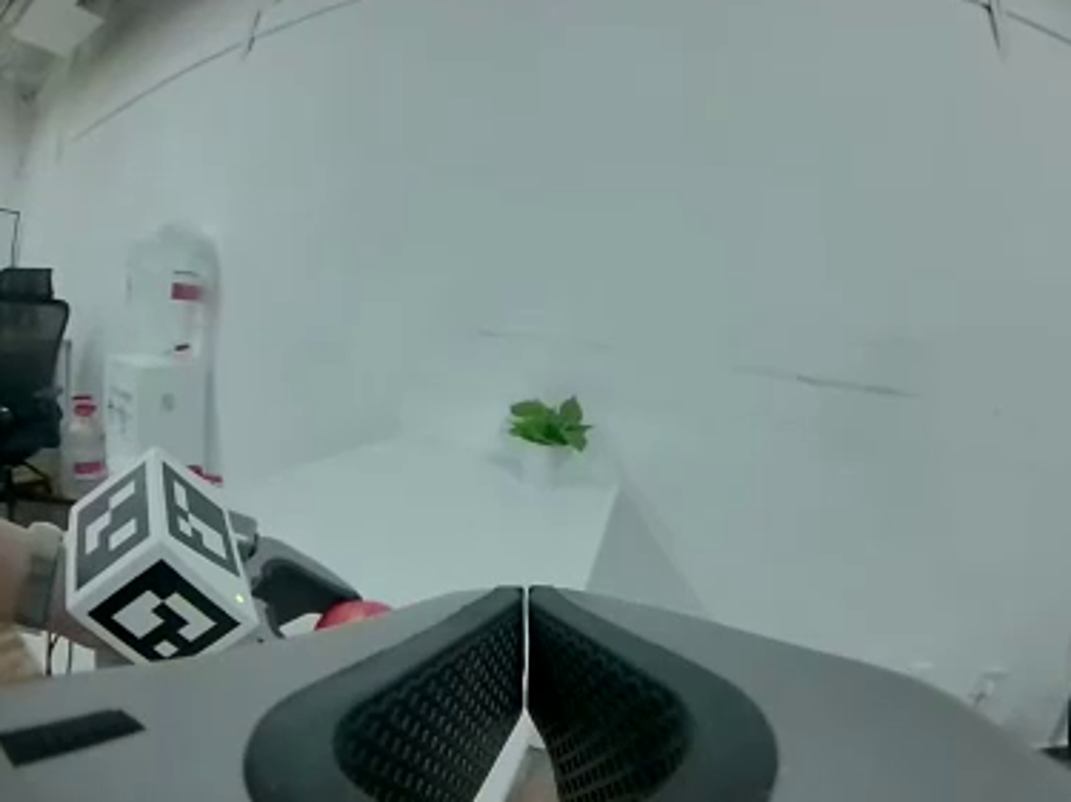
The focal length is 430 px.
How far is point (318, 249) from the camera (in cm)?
116.4
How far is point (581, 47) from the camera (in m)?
0.92
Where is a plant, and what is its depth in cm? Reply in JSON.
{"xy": [541, 423], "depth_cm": 89.6}
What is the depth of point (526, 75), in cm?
96.6
